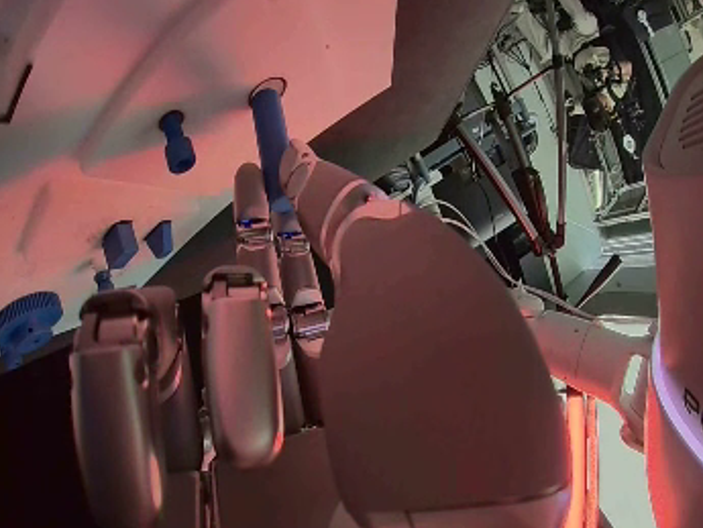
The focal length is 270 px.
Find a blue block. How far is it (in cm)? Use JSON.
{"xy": [119, 243], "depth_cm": 13.0}
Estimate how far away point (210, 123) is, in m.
0.123
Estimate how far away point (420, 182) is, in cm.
122.7
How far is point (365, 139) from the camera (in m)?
0.321
